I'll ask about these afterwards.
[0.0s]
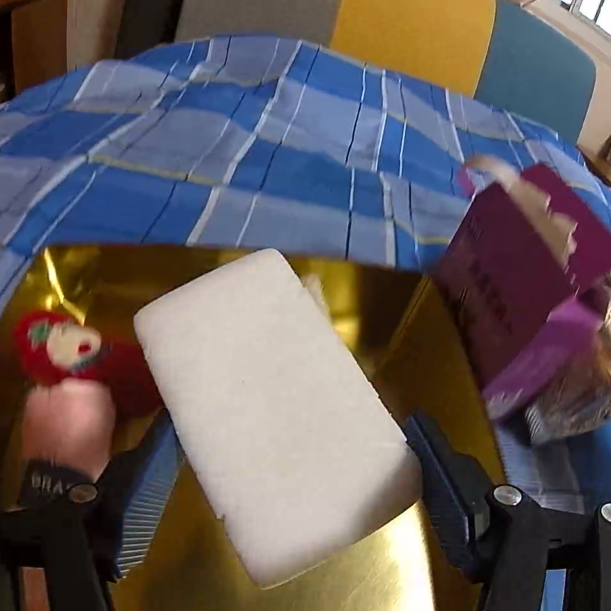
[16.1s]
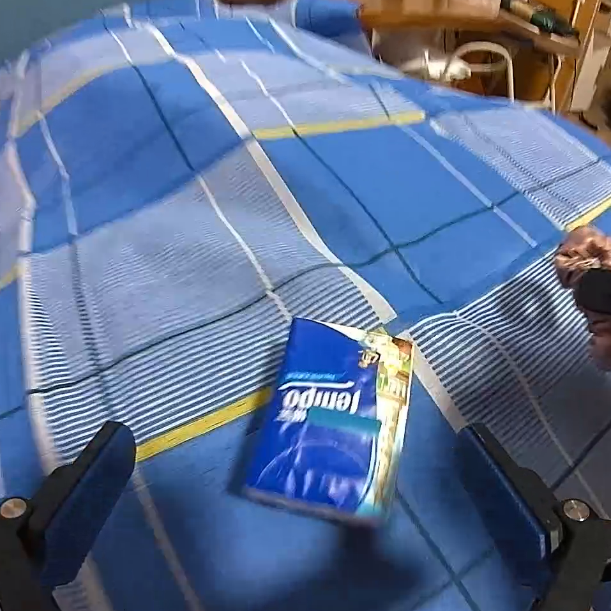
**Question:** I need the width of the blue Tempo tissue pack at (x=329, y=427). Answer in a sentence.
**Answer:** From the image, the width of the blue Tempo tissue pack at (x=329, y=427) is estimated at 0.054 meters.

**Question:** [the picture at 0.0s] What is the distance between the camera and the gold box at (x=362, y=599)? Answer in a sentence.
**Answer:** The depth at the gold box at (x=362, y=599) is 0.167 meters.

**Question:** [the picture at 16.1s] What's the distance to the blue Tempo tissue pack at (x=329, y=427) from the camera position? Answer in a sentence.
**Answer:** The distance from the camera to the blue Tempo tissue pack at (x=329, y=427) comes out to 0.135 meters.

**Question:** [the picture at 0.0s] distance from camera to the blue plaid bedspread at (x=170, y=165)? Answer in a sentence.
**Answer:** Relative to the camera, the blue plaid bedspread at (x=170, y=165) sits at a depth of 0.398 meters.

